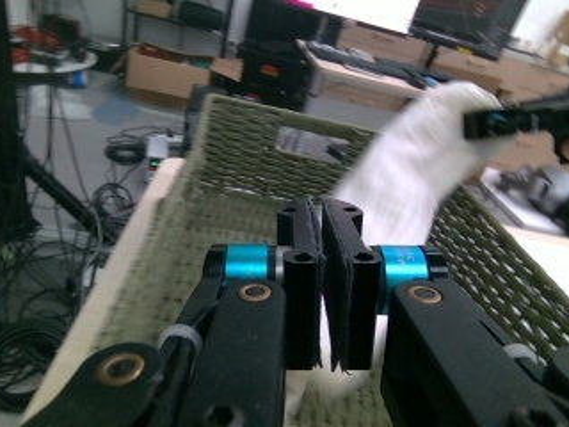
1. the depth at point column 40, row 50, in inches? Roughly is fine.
91 in
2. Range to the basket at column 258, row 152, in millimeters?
454 mm
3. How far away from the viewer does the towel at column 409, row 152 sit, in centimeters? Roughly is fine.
31 cm
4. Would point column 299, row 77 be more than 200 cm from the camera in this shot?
Yep
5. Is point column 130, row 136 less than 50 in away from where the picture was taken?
Nope
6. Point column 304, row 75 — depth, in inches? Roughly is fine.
107 in
